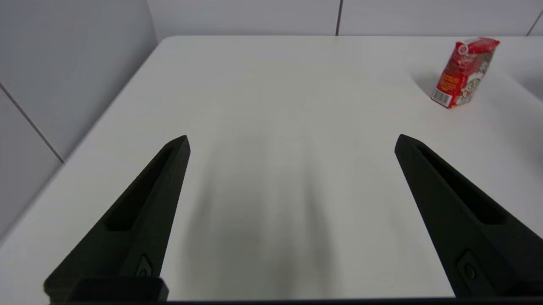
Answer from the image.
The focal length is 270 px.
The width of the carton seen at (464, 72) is 5.4cm.
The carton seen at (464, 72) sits 35.8cm from the camera.
